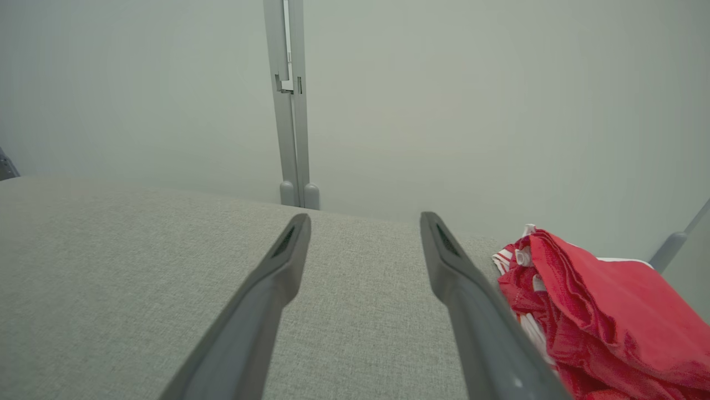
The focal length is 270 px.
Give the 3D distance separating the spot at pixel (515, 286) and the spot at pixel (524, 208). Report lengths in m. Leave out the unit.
0.475
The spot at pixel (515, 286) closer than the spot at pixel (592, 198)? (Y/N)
Y
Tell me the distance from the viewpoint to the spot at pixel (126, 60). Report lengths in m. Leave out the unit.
0.628
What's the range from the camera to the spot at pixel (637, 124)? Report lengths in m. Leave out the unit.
0.527
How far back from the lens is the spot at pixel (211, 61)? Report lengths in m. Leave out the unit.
0.604
